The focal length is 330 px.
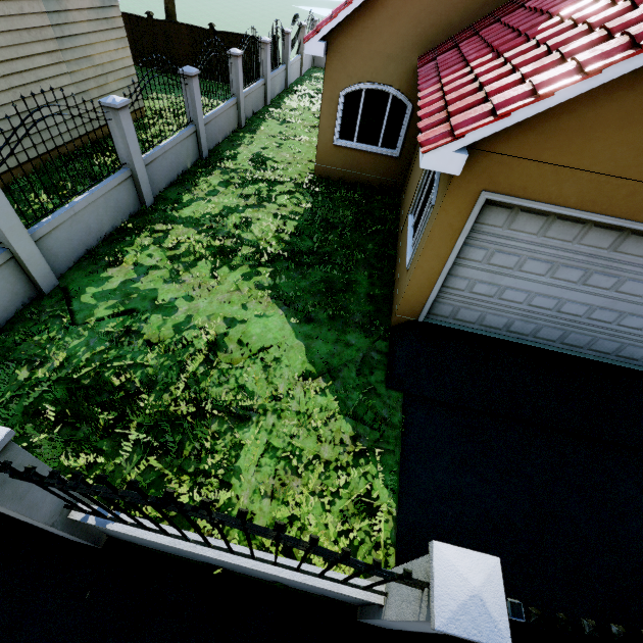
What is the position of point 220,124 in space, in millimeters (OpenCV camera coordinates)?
(-3537, -6926, 11438)

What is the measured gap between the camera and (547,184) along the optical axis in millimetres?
4147

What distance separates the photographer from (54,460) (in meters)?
4.28

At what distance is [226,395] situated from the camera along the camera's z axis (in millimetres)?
5177

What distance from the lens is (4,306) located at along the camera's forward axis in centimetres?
550

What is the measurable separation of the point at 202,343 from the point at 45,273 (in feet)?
10.6

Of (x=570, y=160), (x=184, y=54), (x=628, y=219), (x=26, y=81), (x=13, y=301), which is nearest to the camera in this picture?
(x=570, y=160)

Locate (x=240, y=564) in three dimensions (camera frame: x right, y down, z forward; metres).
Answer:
(-0.74, 2.21, 2.95)

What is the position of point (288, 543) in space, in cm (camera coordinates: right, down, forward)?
(-21, 136, 200)

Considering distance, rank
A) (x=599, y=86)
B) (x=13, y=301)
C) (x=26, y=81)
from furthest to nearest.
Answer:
(x=26, y=81) > (x=13, y=301) > (x=599, y=86)

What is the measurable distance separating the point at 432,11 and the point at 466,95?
5144 mm

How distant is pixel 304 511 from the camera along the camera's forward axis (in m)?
4.27

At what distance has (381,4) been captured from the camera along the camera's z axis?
24.9 ft

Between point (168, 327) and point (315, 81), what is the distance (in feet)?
64.5

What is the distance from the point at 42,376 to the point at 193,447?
2.72 meters

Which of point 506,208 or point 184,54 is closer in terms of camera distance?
point 506,208

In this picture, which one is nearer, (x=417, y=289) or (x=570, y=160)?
(x=570, y=160)

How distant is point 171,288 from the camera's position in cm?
655

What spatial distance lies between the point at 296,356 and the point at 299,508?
2381 mm

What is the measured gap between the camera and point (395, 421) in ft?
17.2

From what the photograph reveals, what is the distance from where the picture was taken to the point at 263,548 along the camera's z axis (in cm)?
396

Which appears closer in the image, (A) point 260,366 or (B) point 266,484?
(B) point 266,484

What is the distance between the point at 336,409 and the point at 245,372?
1.64 meters
